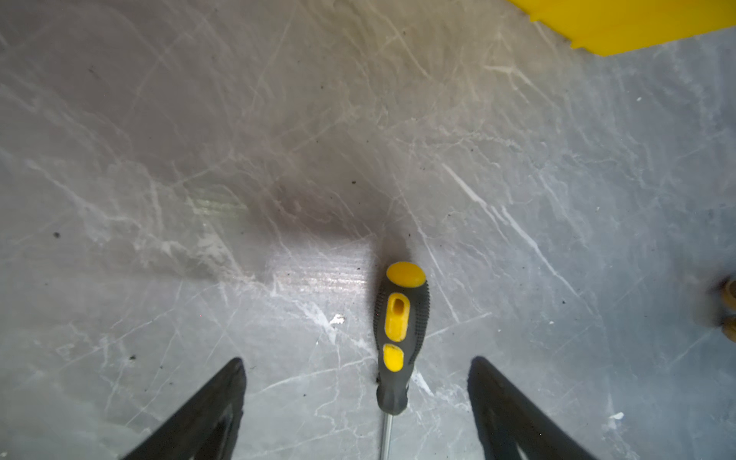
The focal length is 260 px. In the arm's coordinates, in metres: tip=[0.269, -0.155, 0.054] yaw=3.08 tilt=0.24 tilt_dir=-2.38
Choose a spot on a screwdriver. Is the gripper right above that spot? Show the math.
Screwdriver: at (400, 338)
Going straight down, the gripper lands at: (344, 300)
Offset right in the image ≈ 0.022 m
Offset up in the image ≈ -0.005 m
Image right, in the arm's axes = (cos(yaw), sin(yaw)) = (cos(3.08), sin(3.08)) = (-0.998, 0.062)
Image up, in the arm's axes = (-sin(yaw), cos(yaw)) = (-0.062, -0.998)
Move = offset right * image right + offset up * image up = 0.022 * (-0.998, 0.062) + (-0.005) * (-0.062, -0.998) = (-0.022, 0.006) m
Goal = tip + move = (0.269, -0.155) + (-0.022, 0.006) = (0.247, -0.149) m
Distance to move = sqrt((-0.022)^2 + 0.006^2) = 0.023 m
Lined up (within 0.02 m)? 0.023 >= 0.02, so no
